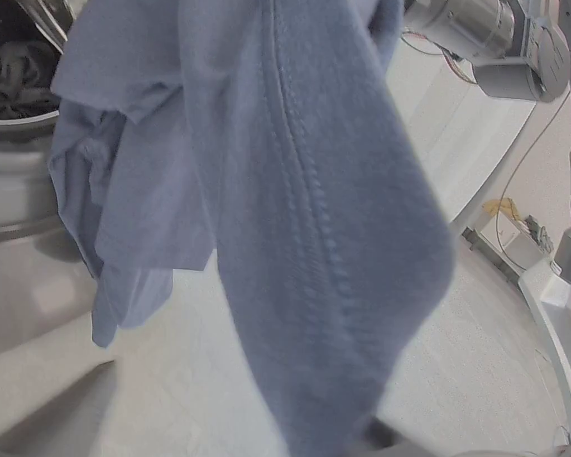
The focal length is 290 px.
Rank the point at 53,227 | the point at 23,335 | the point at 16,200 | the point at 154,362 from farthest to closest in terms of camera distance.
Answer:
the point at 154,362
the point at 23,335
the point at 53,227
the point at 16,200

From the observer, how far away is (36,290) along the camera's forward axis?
0.254 metres

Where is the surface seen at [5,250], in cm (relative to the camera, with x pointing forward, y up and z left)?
(18.6, -2.6, 25.6)

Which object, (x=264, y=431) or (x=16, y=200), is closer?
(x=16, y=200)

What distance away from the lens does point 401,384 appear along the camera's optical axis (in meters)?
0.708

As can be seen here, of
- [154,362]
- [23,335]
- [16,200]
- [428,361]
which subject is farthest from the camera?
[428,361]

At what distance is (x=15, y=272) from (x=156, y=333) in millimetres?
283

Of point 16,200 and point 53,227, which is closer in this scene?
point 16,200

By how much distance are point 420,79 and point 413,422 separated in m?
2.309

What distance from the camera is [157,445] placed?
0.324 metres

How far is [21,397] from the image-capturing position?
245 mm

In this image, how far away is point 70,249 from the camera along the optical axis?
10.46 inches

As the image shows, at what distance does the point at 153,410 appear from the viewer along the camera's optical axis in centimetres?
35.7

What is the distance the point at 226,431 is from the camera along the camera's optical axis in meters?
0.400

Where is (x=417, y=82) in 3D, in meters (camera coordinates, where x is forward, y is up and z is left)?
(2.149, 1.096, -1.095)

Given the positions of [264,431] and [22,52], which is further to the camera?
[264,431]

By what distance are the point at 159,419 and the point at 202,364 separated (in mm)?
123

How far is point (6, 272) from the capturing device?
201 mm

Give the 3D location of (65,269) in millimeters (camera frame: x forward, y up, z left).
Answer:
(279, -55, 259)

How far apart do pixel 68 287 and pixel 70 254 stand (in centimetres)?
7.1

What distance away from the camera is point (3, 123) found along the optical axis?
0.167 m

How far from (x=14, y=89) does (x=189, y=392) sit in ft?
1.603

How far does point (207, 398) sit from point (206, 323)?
14.8 cm
